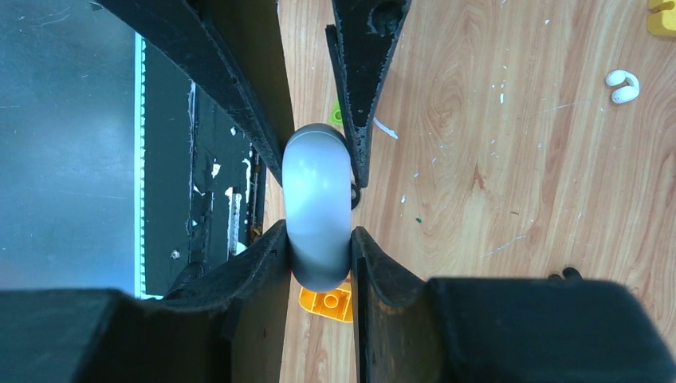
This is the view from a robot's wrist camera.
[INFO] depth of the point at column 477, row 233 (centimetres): 32.4
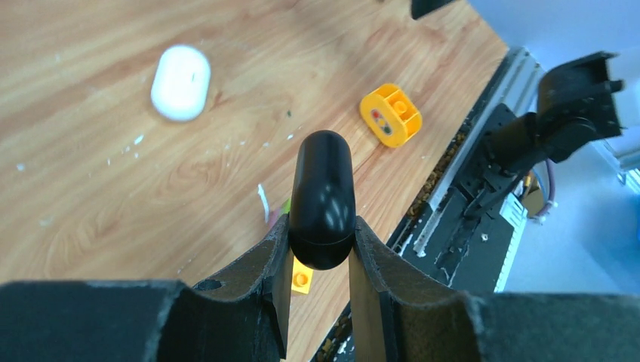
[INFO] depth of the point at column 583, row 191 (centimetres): 52.3
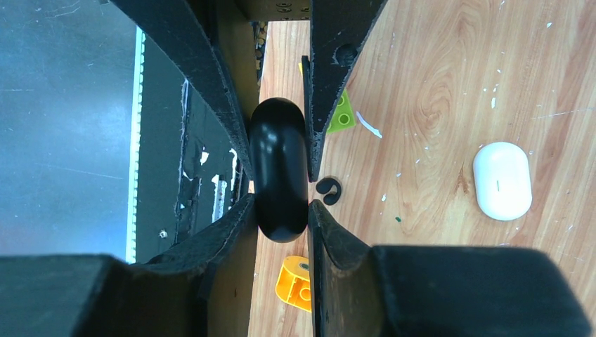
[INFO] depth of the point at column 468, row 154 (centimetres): 26.9
